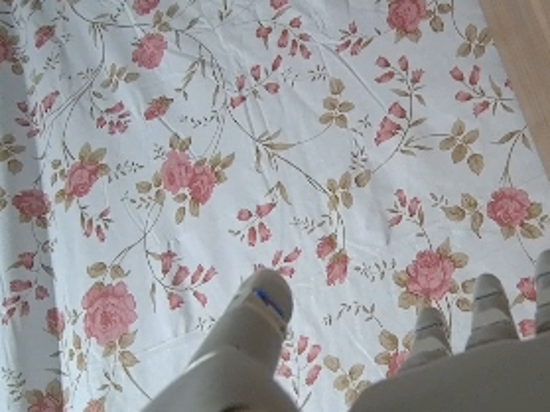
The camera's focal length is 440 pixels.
Of the spot at (4,202) and the spot at (176,253), which has the smaller depth?
the spot at (176,253)

Of the spot at (407,292) and the spot at (87,221), which has the smaller depth?
the spot at (407,292)

Of the spot at (332,79) and the spot at (194,62), which has the smaller depth?
the spot at (332,79)

Is the spot at (66,371) less than 40 cm out from the lens? (yes/no)
no

How far do you reckon the spot at (4,202) is from the spot at (66,371)?
26.5 cm

